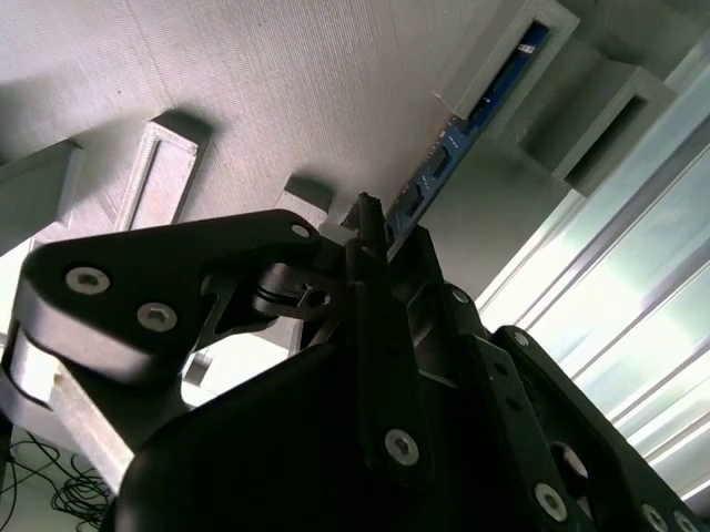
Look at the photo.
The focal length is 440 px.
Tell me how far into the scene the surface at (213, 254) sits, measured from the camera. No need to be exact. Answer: 9 centimeters.
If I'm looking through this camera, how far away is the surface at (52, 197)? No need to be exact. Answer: 16 centimeters.
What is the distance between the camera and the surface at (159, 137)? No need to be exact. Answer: 14 centimeters.
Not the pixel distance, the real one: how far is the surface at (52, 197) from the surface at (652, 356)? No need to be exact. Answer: 26 centimeters.
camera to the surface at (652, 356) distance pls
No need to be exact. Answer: 20 centimeters.
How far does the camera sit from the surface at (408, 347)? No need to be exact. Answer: 9 centimeters.
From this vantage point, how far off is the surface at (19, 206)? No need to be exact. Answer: 14 centimeters.
